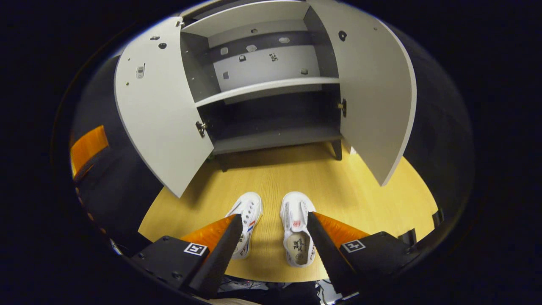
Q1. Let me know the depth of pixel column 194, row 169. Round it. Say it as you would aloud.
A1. fourteen inches

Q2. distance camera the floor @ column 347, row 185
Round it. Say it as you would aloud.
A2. fifteen inches

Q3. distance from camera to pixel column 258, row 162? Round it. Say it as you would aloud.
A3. twenty-two inches

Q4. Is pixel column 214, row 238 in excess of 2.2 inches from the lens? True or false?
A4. true

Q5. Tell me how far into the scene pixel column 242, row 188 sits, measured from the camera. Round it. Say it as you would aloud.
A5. eighteen inches

